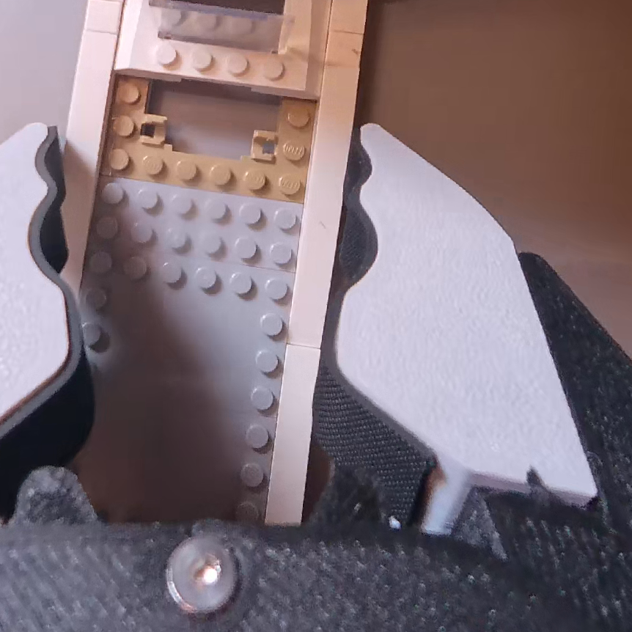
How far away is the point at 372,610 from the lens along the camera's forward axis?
0.186 ft

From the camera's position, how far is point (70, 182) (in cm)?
12.5

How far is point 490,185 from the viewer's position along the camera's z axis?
0.151m

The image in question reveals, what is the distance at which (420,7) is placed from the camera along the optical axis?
0.142 m

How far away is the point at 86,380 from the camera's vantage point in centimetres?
7.7
